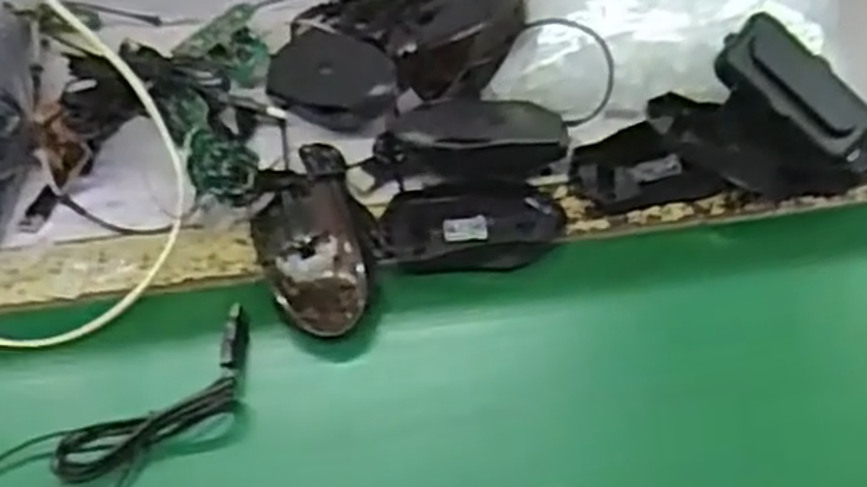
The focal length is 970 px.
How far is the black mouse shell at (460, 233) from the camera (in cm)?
62.6
